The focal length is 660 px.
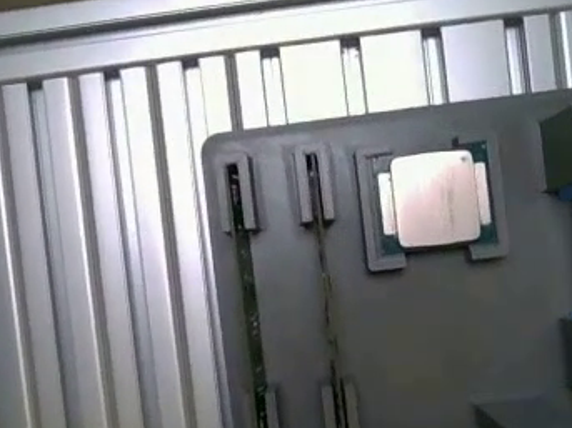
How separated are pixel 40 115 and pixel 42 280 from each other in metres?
0.09

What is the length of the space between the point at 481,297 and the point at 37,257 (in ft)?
0.72

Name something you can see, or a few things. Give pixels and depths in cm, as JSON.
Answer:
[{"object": "ram", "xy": [327, 303], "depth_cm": 31.3}]

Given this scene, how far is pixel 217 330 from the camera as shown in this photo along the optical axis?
324 millimetres

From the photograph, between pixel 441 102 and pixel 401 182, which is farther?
pixel 441 102

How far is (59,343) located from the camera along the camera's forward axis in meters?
0.32

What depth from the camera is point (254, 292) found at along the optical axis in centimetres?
31.4

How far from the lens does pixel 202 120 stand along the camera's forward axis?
1.091 feet

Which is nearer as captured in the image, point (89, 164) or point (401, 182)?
point (401, 182)

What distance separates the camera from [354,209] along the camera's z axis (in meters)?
0.32

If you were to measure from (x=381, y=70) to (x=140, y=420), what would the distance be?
0.689 feet

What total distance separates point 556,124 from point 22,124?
0.26 metres

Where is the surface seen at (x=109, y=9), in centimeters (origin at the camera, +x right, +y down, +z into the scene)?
(-8.8, -10.2, 33.3)

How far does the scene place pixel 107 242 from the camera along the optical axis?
32.6 cm

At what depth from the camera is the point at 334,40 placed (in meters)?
0.33

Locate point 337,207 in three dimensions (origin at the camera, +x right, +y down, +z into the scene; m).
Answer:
(0.024, -0.003, 0.318)

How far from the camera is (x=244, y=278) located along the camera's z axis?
315mm
